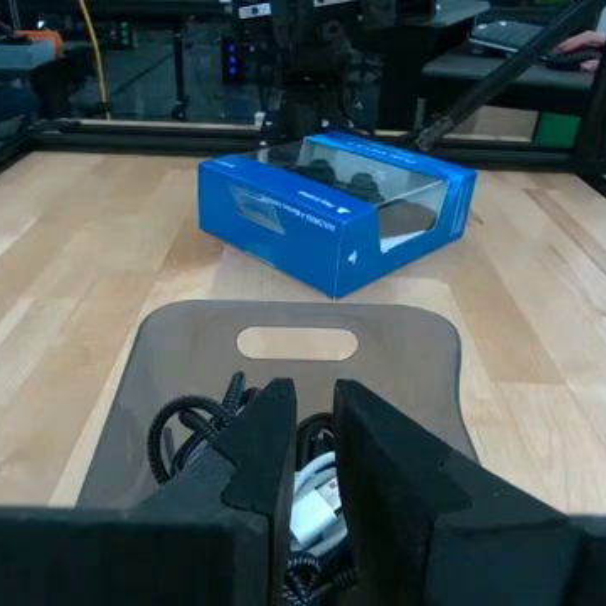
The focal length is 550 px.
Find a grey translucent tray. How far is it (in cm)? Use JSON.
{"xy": [186, 359], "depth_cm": 26.2}
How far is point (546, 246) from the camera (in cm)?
51.4
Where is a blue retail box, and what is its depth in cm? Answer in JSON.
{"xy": [335, 204], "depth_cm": 42.0}
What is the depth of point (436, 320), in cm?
25.2
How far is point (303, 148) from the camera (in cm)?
55.0
